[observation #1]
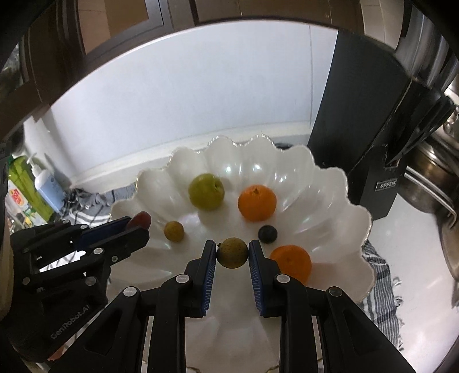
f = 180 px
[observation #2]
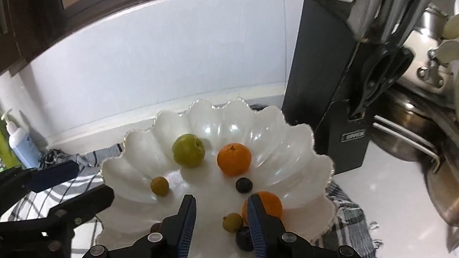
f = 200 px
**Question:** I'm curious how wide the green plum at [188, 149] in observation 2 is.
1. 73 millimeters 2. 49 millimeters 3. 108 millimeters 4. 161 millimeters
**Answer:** 2

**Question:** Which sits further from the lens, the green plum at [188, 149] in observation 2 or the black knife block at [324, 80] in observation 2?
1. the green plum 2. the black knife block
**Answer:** 1

